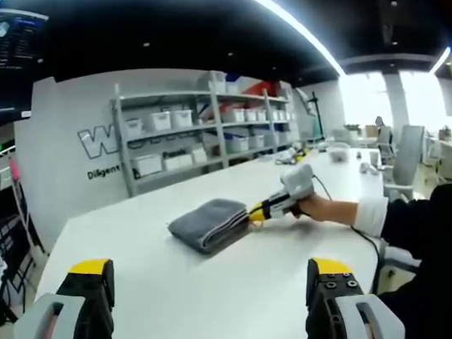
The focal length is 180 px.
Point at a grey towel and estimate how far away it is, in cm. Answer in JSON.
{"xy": [207, 225], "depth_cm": 41.0}
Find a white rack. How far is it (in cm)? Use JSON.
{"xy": [140, 100], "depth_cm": 220.4}
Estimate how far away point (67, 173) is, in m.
2.00
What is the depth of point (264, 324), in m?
0.18
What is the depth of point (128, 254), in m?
0.43
